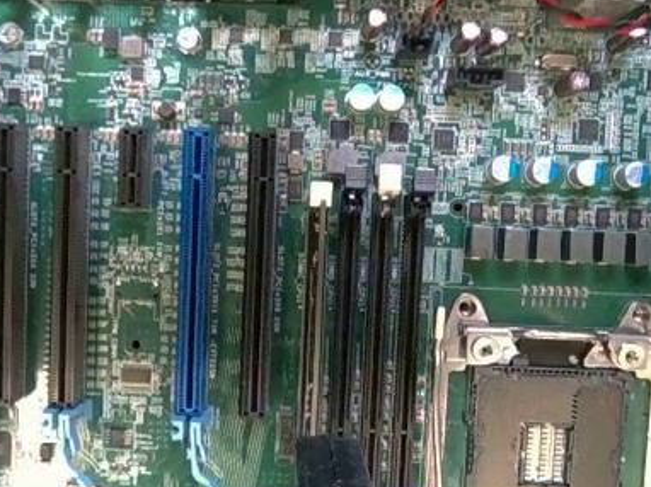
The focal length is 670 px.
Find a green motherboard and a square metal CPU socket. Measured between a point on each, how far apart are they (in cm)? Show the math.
Green motherboard: pixel (370, 191), depth ≈ 21.3 cm
Square metal CPU socket: pixel (544, 455), depth ≈ 21.7 cm
Difference across the image ≈ 10.3 cm
Depth difference = 21.7 - 21.3 = 0.4 cm
Distance = √(difference across the image² + depth difference²) = √(10.3² + 0.4²) = 10.3 cm
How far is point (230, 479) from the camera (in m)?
0.220
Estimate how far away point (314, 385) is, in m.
0.216
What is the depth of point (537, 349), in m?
0.215
